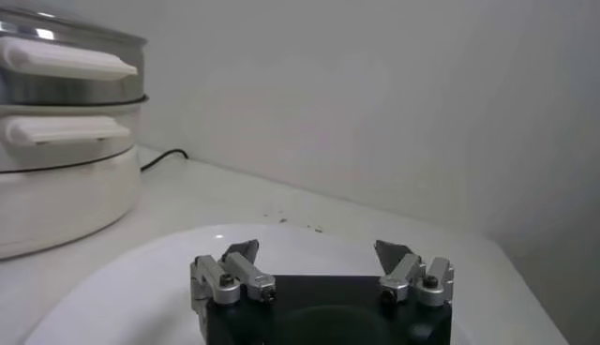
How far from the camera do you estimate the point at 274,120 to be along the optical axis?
593 millimetres

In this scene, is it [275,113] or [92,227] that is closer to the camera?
[92,227]

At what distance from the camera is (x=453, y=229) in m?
0.54

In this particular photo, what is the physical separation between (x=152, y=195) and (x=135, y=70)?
9.34 inches

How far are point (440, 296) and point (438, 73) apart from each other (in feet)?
1.43

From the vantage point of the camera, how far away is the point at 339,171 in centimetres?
58.0

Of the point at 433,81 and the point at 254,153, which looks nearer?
the point at 433,81

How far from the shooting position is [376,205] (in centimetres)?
57.5

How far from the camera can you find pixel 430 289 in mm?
147

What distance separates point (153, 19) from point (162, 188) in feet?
1.20

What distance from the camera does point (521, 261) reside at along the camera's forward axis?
0.53 m

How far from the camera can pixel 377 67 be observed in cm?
51.4

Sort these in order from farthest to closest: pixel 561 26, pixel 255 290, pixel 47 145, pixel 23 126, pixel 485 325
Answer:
pixel 561 26 > pixel 485 325 > pixel 47 145 > pixel 23 126 > pixel 255 290

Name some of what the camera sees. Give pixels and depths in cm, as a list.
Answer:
- plate (140, 280): 26.6 cm

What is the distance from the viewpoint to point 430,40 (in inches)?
19.03

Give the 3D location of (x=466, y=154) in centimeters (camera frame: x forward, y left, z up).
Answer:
(50.8, -27.1, 3.3)

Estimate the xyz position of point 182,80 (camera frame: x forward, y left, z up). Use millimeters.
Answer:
(631, 250, 193)

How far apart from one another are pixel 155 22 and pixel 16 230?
1.633 feet
